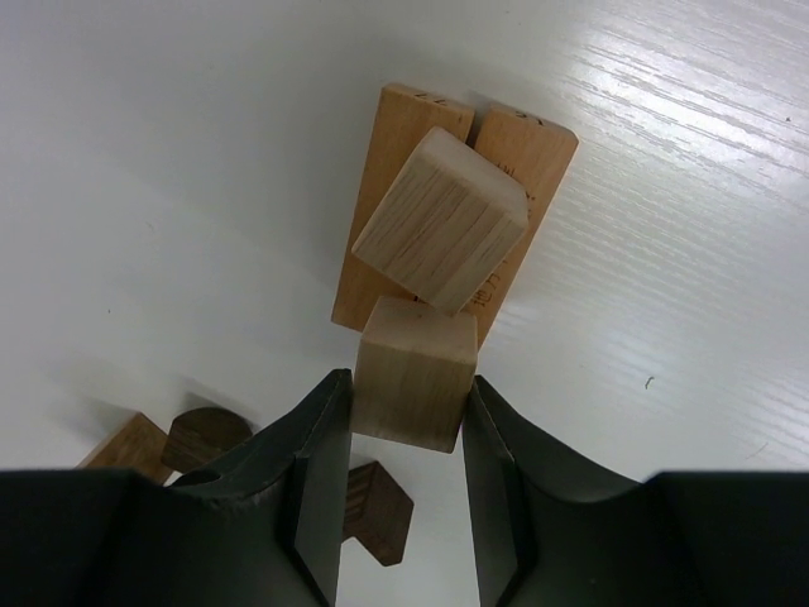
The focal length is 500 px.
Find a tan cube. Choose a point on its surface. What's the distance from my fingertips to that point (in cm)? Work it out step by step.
Where the fingertips would meet: pixel (404, 382), depth ~ 14.9 cm
Tan cube: pixel (417, 359), depth ~ 12.4 cm
Ahead = object depth - fingertip depth = 12.4 - 14.9 = -2.5 cm
Right of the fingertips ~ 0.4 cm
Down from the fingertips ~ -0.9 cm
Straight-line distance = sqrt(ahead**2 + right**2 + down**2) = sqrt((-2.5)**2 + 0.4**2 + (-0.9)**2) = 2.7 cm
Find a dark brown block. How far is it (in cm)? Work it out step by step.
Pixel: (377, 505)
Edges: (373, 555), (383, 469)
Apparent size = sqrt((383 - 373)**2 + (555 - 469)**2) = 87 px
Real size ~ 3.4 cm
Distance = focal length * real size / apparent size = 500 * 3.4 / 87 = 19.5 cm
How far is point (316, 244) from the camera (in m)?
0.166
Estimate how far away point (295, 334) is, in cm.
18.6
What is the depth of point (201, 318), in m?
0.190
